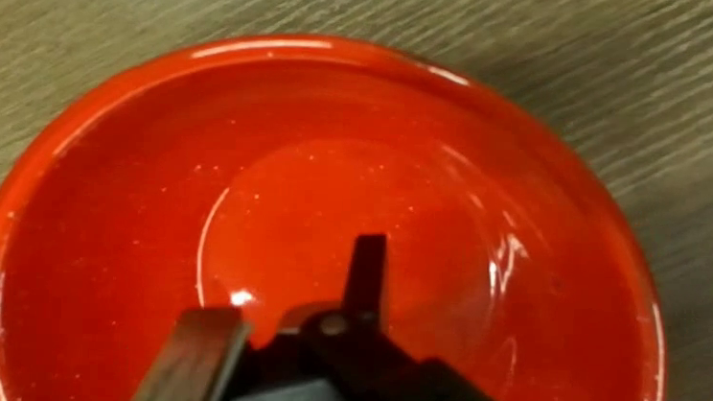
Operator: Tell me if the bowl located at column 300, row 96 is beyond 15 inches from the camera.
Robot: No
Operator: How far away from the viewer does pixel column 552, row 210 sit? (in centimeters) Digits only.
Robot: 17.7
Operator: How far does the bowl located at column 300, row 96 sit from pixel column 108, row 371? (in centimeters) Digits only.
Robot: 9.9
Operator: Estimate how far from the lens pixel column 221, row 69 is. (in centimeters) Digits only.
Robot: 15.9
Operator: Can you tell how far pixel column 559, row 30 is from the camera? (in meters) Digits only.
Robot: 0.186
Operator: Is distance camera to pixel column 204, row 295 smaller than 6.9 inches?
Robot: No
